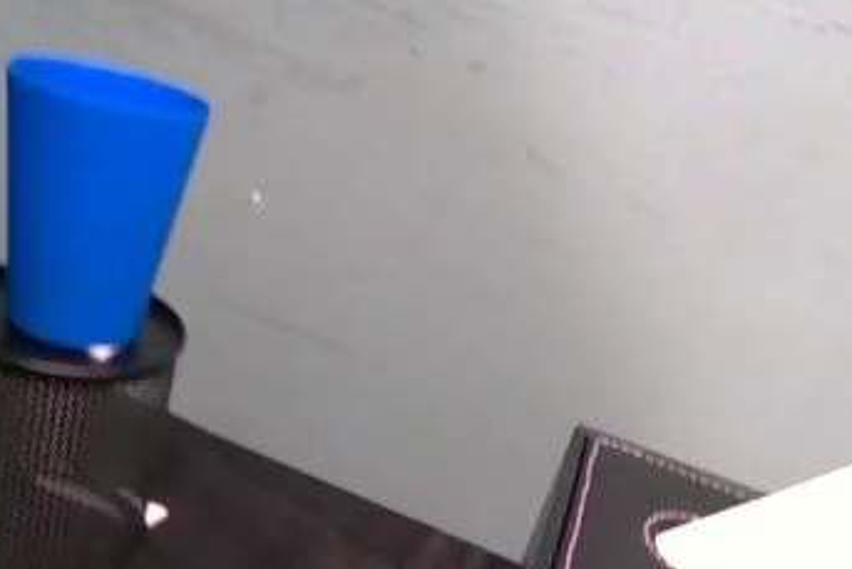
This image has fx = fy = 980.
Q: If you measured the blue cup with a tape, what would you get along its longest side?
A: Approximately 9 centimetres.
